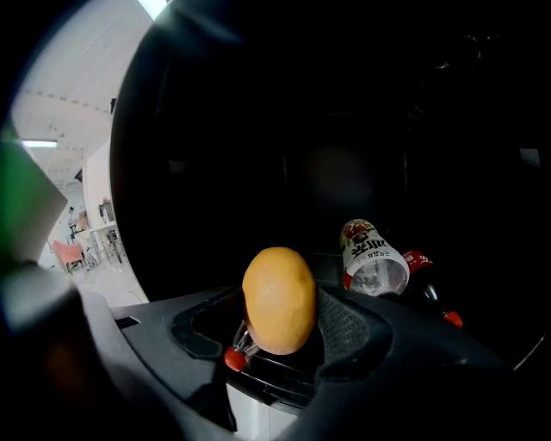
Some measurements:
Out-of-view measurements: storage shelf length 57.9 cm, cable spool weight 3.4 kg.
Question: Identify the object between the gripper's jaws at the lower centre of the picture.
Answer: It is a yellow-orange fruit, possibly a mango.

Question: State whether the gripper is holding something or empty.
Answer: Holding something

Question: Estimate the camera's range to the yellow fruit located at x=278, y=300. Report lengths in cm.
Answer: About 7.9 cm

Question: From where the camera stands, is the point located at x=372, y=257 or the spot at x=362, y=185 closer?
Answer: The point located at x=372, y=257

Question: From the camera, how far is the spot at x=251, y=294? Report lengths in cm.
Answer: About 8.7 cm

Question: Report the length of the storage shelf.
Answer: The storage shelf is 57.9 cm long.

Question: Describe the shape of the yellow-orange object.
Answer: It is a rounded oval, like an egg.

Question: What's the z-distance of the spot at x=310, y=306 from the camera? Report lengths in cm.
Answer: About 8.2 cm

